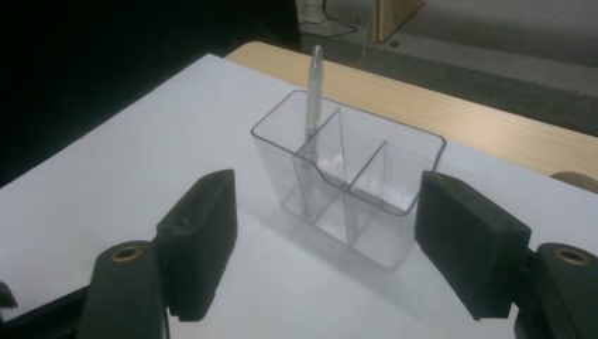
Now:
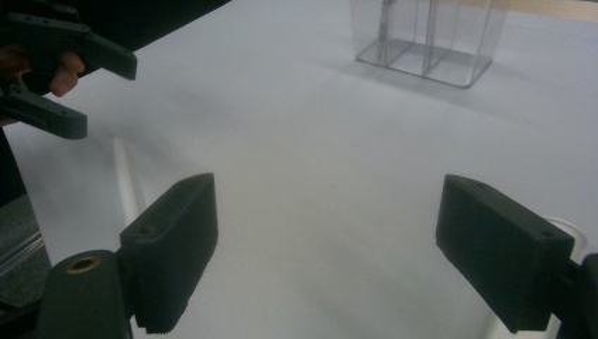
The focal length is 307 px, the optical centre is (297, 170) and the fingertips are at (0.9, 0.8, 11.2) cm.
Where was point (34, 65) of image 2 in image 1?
out of view
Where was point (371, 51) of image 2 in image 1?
[295, 201]
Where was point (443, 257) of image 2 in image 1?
out of view
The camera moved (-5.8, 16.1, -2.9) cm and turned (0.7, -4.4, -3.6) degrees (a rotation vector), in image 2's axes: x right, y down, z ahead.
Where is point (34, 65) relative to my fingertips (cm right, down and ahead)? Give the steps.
Match in image 1: out of view, so can't triangulate
Estimated depth ≈ 23.4 cm
Right of the camera ≈ -20.3 cm
Down from the camera ≈ -8.1 cm
Offset = (right, down, depth) − fingertips = (-20.3, -8.1, 23.4) − (0.9, 0.8, 11.2) = (-21.2, -8.9, 12.2) cm
Between the fingers? no
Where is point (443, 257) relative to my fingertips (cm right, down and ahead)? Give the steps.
Match in image 1: out of view, so can't triangulate
Estimated depth ≈ 17.9 cm
Right of the camera = (x − centre x) × depth ÷ focal length = (443 − 297) × 17.9 ÷ 307 = 8.5 cm
Down from the camera = (y − centre y) × depth ÷ focal length = (257 − 170) × 17.9 ÷ 307 = 5.1 cm
Offset = (right, down, depth) − fingertips = (8.5, 5.1, 17.9) − (0.9, 0.8, 11.2) = (7.6, 4.3, 6.7) cm
Between the fingers? no
